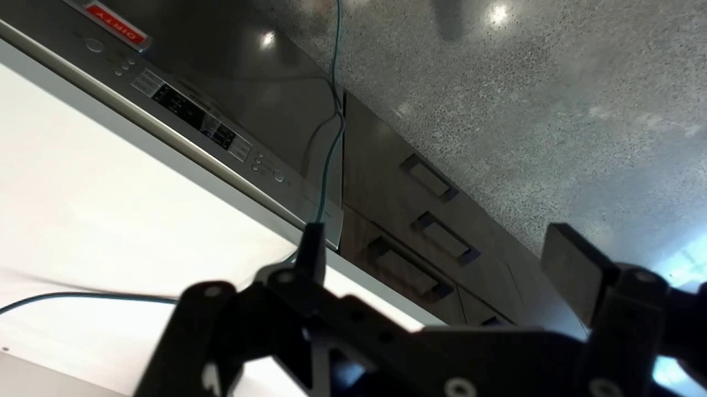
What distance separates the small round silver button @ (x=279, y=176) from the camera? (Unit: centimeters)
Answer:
65.4 cm.
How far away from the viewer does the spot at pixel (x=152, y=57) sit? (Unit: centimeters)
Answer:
63.3 cm.
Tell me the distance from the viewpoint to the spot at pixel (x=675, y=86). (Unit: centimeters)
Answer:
133.3 cm.
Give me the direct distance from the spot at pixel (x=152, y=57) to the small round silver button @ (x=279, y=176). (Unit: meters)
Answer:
0.268 m.
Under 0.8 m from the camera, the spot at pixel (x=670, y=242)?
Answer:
No.
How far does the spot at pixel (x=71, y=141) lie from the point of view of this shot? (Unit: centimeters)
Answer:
50.3 cm.
